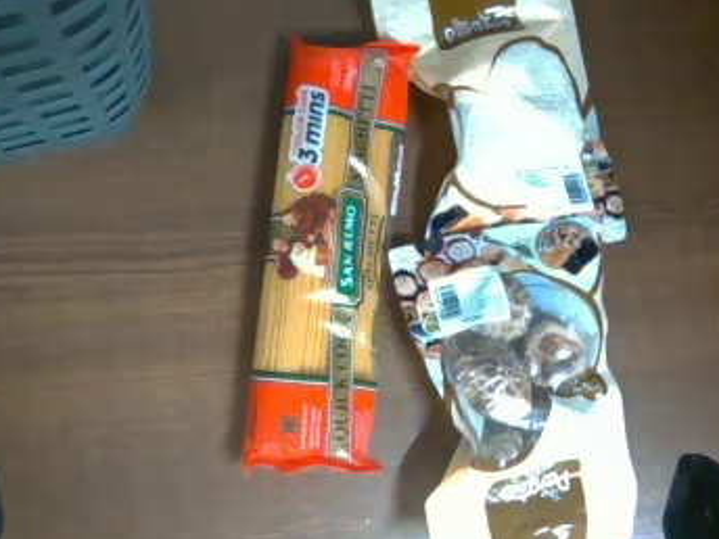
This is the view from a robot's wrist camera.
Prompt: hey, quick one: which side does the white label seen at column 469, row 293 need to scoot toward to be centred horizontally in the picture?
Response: left

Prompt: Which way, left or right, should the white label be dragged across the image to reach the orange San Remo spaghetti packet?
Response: left

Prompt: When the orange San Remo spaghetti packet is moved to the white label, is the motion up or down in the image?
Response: down

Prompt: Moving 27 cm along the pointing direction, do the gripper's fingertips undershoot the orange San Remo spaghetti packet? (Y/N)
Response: Y

